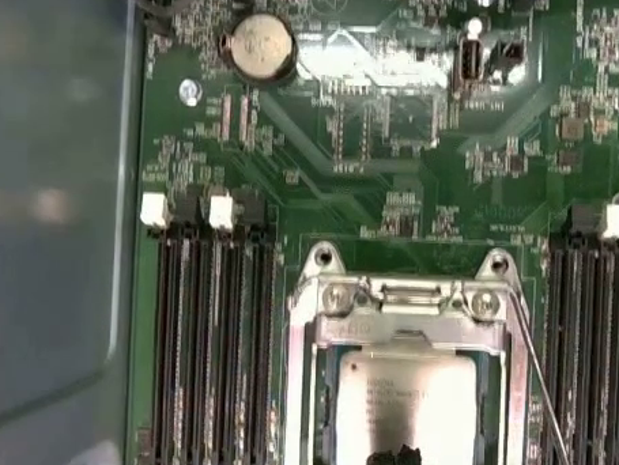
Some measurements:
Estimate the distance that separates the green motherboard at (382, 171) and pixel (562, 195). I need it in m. Roughly 0.058 m.
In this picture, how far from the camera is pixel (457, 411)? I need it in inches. Roughly 6.3 in.
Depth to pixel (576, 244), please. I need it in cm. Roughly 15.1 cm.
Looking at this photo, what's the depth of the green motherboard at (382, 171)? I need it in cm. Roughly 17.3 cm.
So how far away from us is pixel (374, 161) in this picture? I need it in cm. Roughly 17.3 cm.
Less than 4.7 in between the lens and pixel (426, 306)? Nope.
